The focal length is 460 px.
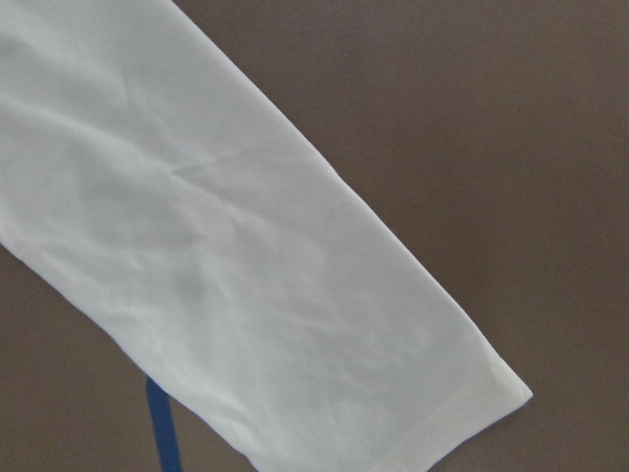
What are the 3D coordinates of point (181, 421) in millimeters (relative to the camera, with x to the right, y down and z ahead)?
(-62, 87, 217)

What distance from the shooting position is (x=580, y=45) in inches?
8.05

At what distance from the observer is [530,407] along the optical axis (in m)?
0.210

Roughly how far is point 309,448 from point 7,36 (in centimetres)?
23.7

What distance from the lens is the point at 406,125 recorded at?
0.686 ft

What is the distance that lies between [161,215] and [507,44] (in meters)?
0.173

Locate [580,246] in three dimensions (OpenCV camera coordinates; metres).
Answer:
(0.119, 0.004, 0.206)

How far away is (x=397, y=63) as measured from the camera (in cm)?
20.8

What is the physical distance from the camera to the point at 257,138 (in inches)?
8.25

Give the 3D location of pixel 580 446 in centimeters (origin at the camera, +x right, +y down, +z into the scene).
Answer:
(12.1, 9.6, 20.9)

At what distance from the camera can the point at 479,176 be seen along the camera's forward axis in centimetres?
20.8

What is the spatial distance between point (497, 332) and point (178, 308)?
0.145 metres

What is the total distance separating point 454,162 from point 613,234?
77 mm

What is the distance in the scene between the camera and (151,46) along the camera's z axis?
0.692ft

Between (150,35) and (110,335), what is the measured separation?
0.458ft

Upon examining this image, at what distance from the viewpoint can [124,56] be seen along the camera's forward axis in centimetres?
21.2

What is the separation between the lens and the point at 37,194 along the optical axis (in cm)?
21.4

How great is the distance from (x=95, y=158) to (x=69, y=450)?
0.139 m
